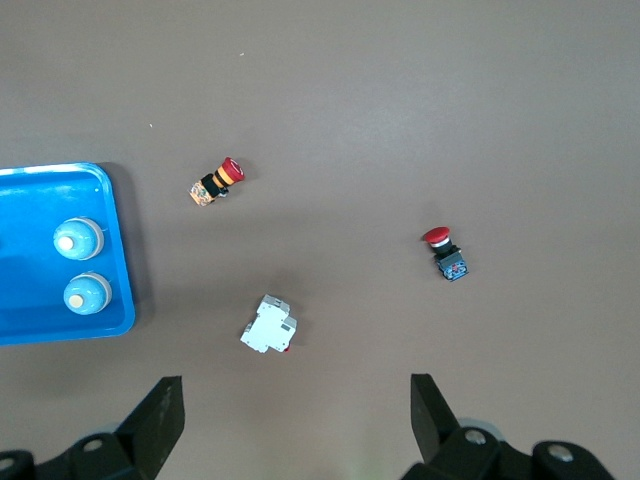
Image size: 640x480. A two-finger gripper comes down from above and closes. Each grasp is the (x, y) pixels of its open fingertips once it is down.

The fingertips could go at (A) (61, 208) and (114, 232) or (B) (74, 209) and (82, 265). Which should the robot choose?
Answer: B

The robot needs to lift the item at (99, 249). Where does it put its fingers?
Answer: [[72, 211], [94, 263]]

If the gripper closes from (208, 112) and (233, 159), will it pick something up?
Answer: No

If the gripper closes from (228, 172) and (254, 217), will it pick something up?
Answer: No

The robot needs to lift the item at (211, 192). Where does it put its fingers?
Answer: [[207, 167], [232, 199]]

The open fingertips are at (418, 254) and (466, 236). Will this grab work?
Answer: Yes

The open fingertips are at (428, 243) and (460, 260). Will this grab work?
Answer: No

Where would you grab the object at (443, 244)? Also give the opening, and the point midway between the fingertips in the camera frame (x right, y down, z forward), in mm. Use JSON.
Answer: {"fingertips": [[427, 260], [462, 244]], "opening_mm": 58, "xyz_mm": [188, 17, 593]}

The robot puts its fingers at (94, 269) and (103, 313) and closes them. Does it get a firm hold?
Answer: Yes

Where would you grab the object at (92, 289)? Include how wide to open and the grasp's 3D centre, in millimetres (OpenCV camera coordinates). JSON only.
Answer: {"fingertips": [[76, 269], [106, 313]], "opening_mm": 82, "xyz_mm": [-358, 78, 595]}

